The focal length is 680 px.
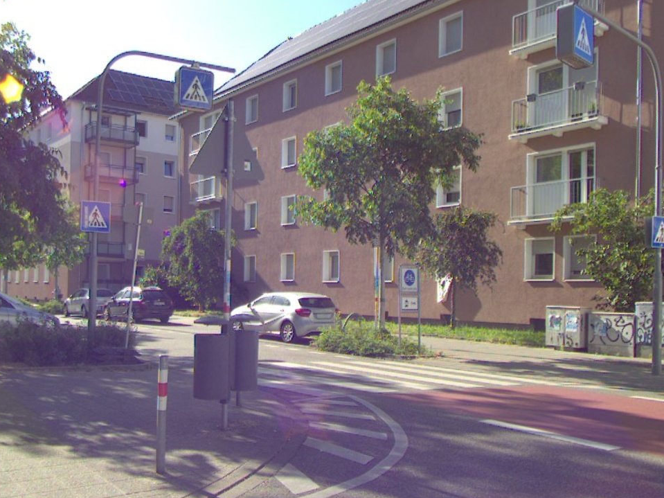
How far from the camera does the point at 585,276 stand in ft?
75.1

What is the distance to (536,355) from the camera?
16.4m

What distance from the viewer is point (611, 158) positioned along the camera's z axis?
884 inches

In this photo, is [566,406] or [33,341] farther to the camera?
[33,341]

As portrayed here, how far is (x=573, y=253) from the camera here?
1920 centimetres

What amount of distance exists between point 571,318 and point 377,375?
9186mm

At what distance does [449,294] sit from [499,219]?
10.8 ft

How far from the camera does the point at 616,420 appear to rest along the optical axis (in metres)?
8.22

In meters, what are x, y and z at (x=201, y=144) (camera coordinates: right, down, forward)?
(-1.31, -1.01, 6.76)

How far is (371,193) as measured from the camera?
18777 millimetres

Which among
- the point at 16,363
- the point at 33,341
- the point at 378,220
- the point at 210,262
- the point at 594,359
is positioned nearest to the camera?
the point at 16,363

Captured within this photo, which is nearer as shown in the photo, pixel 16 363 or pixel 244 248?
pixel 16 363

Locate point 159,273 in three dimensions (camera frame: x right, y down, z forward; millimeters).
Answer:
(-10494, 1421, 40347)

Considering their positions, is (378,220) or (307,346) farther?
(378,220)

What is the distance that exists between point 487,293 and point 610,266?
6.79 m

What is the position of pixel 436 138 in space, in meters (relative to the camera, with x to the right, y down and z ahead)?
(2.38, -2.47, 16.84)

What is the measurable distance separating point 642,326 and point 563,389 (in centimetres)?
807

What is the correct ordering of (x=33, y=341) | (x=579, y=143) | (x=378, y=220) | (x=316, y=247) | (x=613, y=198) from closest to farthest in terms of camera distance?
(x=33, y=341) < (x=613, y=198) < (x=378, y=220) < (x=579, y=143) < (x=316, y=247)

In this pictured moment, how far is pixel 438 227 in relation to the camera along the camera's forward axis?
77.5 feet

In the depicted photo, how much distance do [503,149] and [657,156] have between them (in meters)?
5.10

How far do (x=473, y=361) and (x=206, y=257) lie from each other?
2208cm

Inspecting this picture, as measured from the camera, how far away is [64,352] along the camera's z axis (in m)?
12.2

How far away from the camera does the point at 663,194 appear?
18.2m
